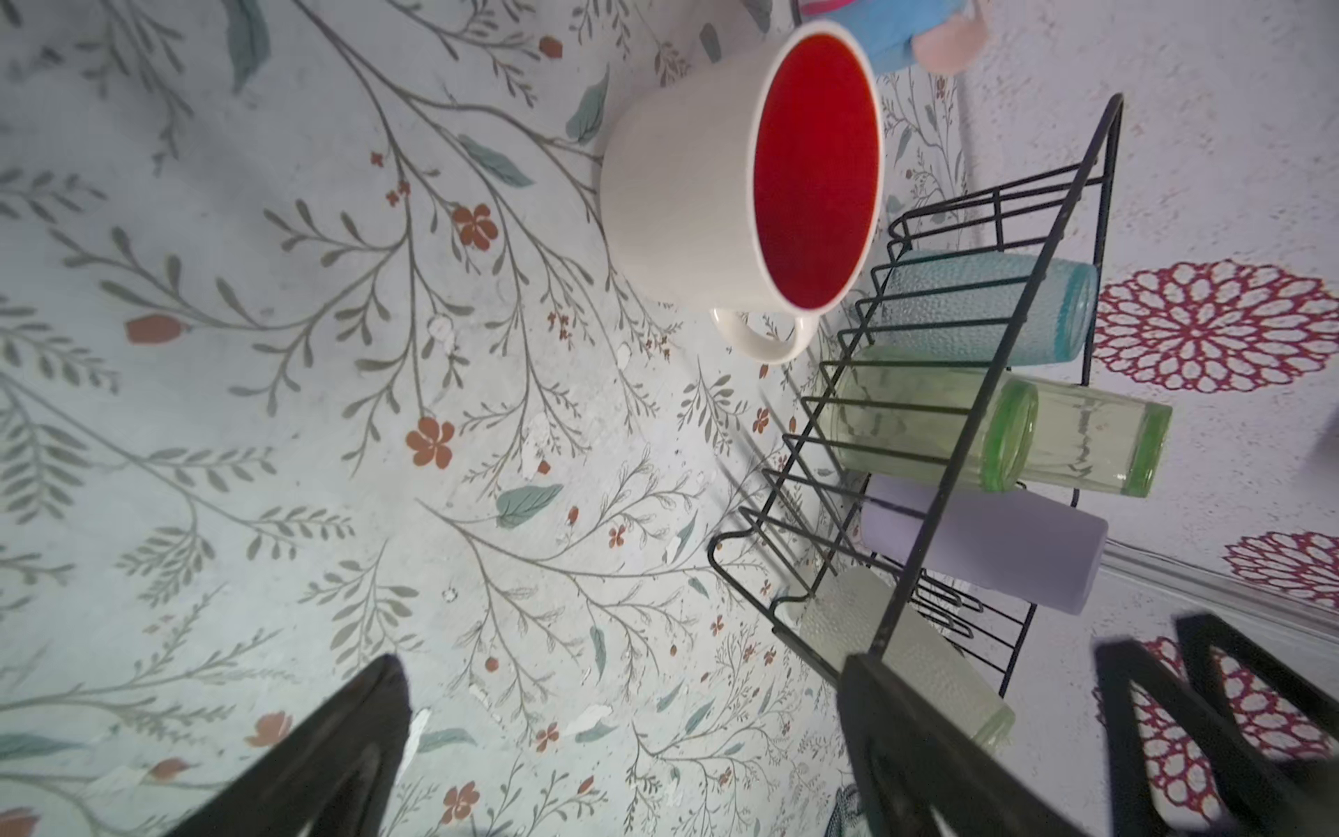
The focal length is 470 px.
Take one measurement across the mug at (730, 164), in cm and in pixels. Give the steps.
Actual size ≈ 10.9 cm
Endpoints: (602, 158), (881, 172)
Size in the image = √((881 − 602)² + (172 − 158)²) = 279 px
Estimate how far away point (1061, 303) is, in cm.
26.3
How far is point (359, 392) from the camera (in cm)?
15.7
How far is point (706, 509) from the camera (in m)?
0.289
